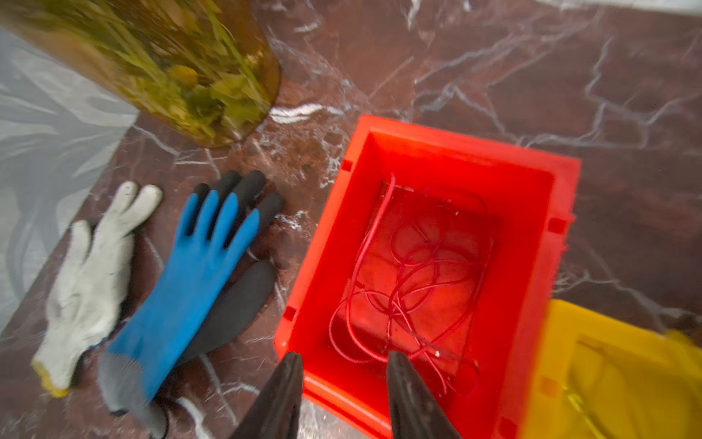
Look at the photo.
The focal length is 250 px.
- Check the distance from my fingertips to the red bin seen at <475, 148>. (Unit: mm) Just the number.
= 122
